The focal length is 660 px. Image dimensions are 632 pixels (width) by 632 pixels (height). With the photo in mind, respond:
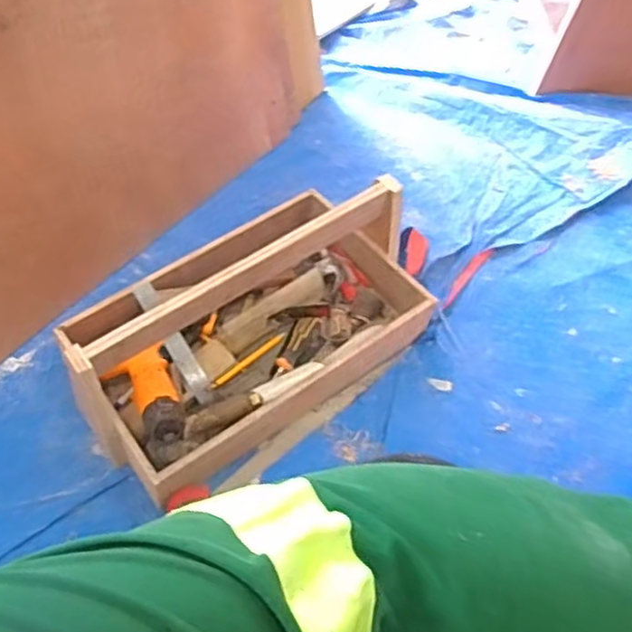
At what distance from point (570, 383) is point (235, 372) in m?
0.469

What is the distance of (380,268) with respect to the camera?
1.007 meters

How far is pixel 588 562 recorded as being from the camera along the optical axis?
1.183 feet

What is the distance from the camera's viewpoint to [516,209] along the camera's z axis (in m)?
1.207

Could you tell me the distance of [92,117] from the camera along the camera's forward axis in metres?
0.883

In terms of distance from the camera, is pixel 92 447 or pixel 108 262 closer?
pixel 92 447

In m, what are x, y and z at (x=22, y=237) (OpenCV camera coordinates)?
(-0.425, -0.115, 0.872)

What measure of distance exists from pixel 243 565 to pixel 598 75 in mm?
1332

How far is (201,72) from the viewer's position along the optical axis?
1017 millimetres

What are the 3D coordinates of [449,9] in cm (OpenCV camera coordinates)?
(25.7, -65.1, 146.4)

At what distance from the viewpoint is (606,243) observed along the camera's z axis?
1.181m

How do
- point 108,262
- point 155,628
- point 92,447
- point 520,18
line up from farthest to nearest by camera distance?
point 520,18 → point 108,262 → point 92,447 → point 155,628

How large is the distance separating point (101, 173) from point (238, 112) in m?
0.285

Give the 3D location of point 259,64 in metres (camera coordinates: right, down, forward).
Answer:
(-0.108, -0.430, 1.109)

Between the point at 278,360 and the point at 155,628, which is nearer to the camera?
the point at 155,628

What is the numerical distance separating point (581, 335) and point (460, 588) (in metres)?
0.826

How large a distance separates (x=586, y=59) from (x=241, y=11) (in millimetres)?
654

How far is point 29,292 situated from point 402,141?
738 millimetres

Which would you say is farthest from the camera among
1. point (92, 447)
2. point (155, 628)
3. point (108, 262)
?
point (108, 262)

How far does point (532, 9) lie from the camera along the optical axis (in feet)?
4.775

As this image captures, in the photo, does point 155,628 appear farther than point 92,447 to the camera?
No

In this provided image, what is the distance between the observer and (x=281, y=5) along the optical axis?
1.148 m

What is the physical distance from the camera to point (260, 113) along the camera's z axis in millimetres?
1146
